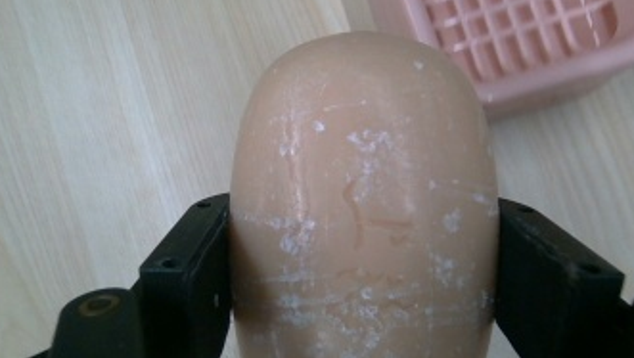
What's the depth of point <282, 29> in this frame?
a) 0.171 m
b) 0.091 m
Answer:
a)
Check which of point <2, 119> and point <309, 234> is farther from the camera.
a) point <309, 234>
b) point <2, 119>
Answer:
b)
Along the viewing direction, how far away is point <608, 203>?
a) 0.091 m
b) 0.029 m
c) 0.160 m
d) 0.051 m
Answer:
c)
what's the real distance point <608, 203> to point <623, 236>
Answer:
0.014 m
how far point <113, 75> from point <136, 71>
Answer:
0.009 m
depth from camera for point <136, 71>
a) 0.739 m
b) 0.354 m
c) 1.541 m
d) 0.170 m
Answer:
d)
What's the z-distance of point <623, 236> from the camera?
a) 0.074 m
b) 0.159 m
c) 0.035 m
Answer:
b)
